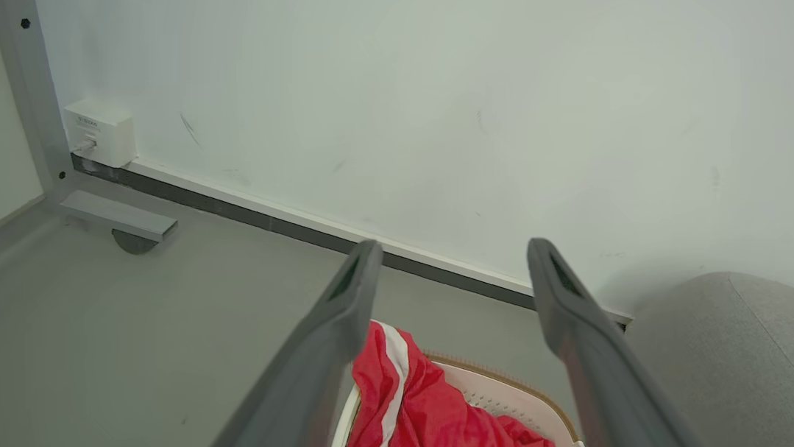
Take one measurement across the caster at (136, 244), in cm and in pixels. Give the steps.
True size ≈ 5.9 cm
Opposite edges: (114, 238), (150, 249)
Apparent size = √((150 - 114)² + (249 - 238)²) = 38 px
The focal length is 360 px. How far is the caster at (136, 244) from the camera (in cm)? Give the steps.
Depth = focal length · true size / apparent size = 360 · 5.9 / 38 = 55.9 cm
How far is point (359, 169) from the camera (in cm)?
65.1
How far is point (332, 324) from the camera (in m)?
0.08
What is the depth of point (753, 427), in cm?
42.8
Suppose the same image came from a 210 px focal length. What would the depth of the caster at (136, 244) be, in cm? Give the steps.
Depth = focal length · true size / apparent size = 210 · 5.9 / 38 = 32.6 cm
